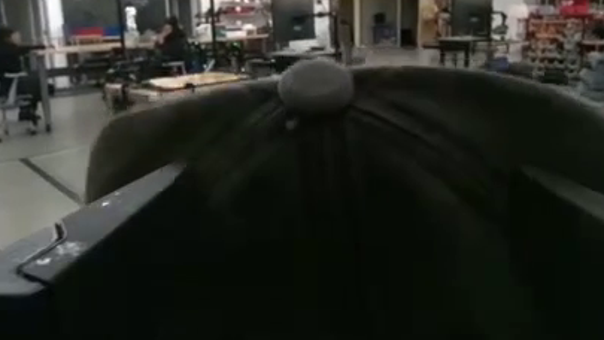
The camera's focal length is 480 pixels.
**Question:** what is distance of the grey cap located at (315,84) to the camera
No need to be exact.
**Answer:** Roughly 10cm.

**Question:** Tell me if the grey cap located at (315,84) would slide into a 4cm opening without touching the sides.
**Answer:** Yes.

